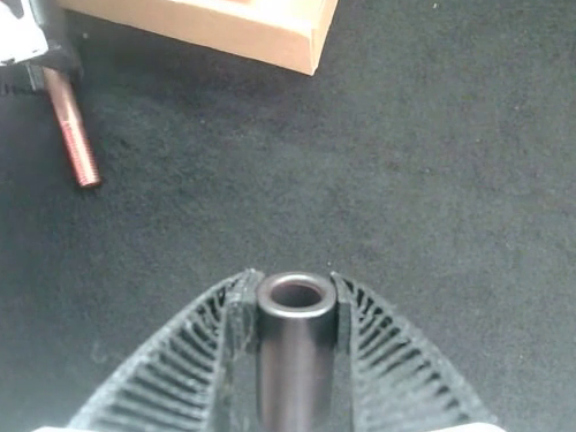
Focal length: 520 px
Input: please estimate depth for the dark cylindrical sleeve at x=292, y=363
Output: About 121mm from the camera.
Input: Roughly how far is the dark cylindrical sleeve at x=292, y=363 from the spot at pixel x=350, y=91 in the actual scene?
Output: It's about 159mm.
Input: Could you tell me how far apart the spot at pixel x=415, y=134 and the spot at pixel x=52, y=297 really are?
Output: The distance is about 181mm.
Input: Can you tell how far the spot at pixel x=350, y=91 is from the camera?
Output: 246mm.
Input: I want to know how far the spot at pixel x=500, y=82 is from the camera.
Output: It's about 242mm away.
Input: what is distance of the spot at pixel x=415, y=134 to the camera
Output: Somewhere near 241mm.
